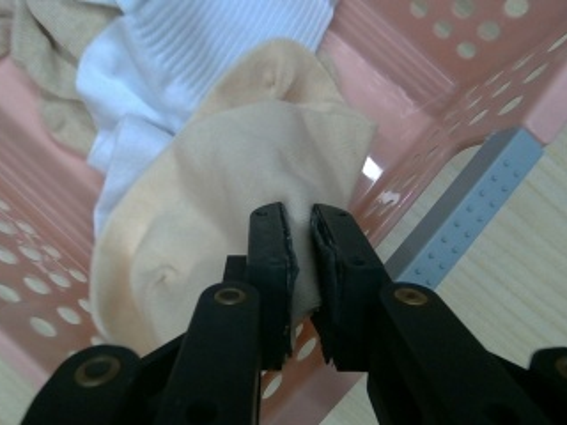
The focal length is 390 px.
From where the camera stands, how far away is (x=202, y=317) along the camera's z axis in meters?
0.064

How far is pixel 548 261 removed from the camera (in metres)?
0.204

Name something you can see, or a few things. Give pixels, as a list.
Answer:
- beige sock (243, 186)

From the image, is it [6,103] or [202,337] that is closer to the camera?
[202,337]

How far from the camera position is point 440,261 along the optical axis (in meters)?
0.111

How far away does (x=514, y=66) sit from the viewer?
0.516ft

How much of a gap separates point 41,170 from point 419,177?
0.555ft

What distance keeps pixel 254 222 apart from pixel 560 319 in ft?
0.630

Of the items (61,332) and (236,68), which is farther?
(236,68)

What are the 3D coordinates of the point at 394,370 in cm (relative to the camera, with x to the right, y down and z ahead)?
(1.8, 2.7, 6.5)

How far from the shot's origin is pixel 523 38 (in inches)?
6.30

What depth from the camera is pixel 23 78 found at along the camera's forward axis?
17.8 cm

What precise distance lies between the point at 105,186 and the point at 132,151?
1.8cm

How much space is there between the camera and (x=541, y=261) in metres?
0.204

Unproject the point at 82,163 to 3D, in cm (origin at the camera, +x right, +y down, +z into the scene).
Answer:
(-9.6, -2.3, 17.8)

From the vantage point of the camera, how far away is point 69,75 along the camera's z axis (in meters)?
0.166

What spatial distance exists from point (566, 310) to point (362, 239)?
0.179m

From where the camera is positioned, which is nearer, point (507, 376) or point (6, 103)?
point (507, 376)
